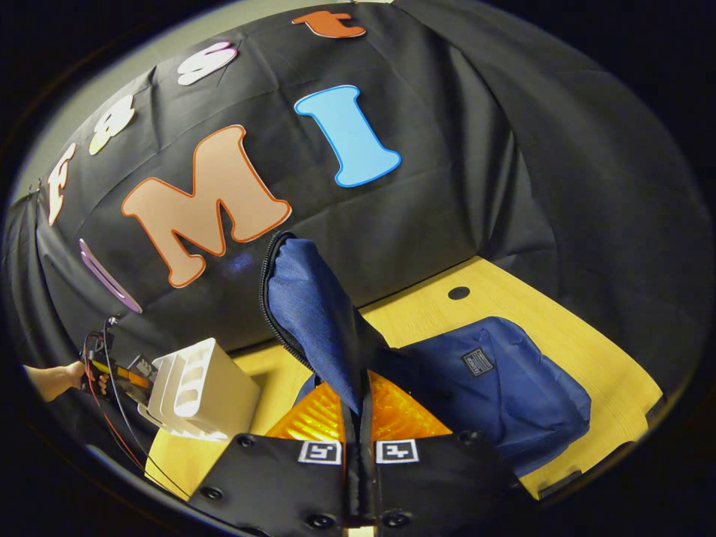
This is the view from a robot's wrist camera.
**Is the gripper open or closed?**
Closed on some fabric

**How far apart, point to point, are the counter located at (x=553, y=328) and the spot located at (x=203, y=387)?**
660 millimeters

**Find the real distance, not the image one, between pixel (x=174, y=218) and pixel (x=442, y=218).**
644 millimeters

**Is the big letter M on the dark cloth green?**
No, the big letter M is tan or brownish with an orange edge.

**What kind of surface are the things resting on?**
They are on a yellowish, wood-look tabletop.

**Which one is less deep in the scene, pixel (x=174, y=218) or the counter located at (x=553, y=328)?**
the counter located at (x=553, y=328)

